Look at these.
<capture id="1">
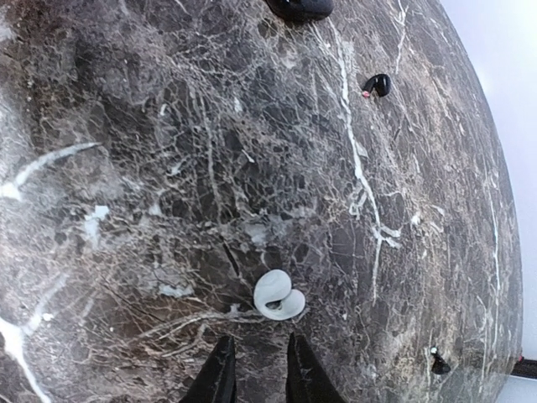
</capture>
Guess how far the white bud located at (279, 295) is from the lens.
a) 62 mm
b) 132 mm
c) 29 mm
b)
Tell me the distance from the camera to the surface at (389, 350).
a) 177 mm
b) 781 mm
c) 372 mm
a)
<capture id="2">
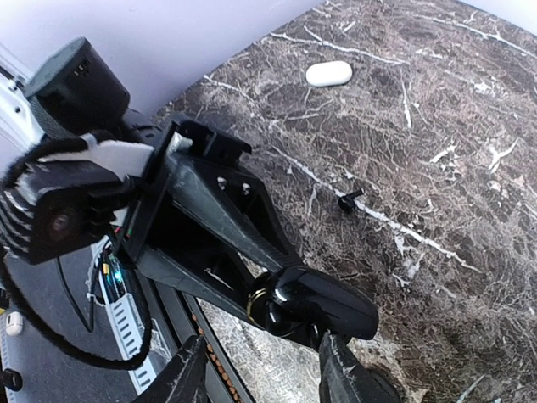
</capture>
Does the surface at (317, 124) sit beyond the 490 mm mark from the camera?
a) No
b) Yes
a)
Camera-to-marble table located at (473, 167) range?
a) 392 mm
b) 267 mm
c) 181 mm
b)
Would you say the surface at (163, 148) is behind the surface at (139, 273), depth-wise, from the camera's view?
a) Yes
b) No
b)
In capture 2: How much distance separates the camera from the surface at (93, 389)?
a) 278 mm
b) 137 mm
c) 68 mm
a)
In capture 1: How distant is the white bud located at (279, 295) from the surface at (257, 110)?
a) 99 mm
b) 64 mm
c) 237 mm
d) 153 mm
a)
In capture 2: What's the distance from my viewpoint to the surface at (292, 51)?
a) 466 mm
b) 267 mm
a)
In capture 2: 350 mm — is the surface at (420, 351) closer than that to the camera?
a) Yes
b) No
a)
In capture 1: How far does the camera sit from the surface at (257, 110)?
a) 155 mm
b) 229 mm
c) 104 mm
a)
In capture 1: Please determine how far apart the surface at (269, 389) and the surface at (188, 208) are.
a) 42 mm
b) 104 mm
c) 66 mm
b)
